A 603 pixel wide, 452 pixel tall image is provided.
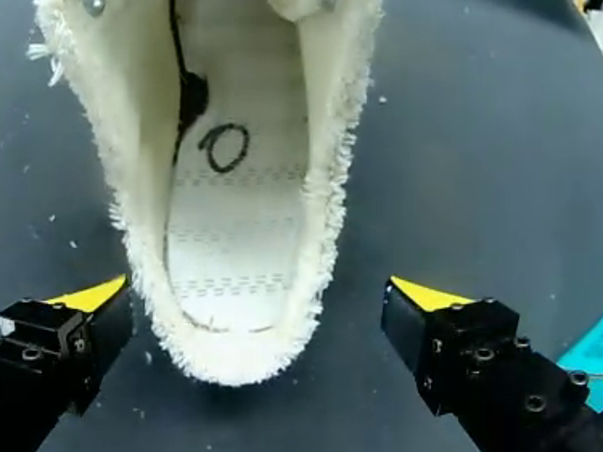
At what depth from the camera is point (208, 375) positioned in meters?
0.101

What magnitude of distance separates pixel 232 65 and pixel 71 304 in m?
0.137

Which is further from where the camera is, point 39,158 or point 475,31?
point 475,31

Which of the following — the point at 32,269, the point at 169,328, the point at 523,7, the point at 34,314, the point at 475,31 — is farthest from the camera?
the point at 523,7

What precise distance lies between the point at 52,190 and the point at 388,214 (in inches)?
6.87

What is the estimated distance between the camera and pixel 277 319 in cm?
14.2

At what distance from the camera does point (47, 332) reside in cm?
6.2

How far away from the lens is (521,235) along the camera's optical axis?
190mm

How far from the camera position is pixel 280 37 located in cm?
16.6

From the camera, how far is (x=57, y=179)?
0.141 meters

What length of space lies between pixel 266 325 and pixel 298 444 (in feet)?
0.230

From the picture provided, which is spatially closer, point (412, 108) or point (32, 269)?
point (32, 269)

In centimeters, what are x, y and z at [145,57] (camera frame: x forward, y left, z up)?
(11.0, 6.0, 6.4)

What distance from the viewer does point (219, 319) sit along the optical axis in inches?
5.42

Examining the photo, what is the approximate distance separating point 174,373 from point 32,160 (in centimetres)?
13.3

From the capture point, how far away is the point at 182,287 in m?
0.137

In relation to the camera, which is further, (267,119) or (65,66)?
(267,119)

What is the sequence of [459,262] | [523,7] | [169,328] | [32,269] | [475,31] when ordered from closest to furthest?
1. [169,328]
2. [32,269]
3. [459,262]
4. [475,31]
5. [523,7]

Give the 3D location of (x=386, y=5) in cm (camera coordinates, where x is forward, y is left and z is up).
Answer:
(19.9, -6.5, 15.1)

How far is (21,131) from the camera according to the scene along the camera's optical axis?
0.456 ft

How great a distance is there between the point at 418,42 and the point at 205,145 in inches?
6.34

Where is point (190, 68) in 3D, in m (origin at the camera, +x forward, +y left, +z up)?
(0.154, 0.056, 0.080)

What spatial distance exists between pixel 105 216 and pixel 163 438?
11.4cm
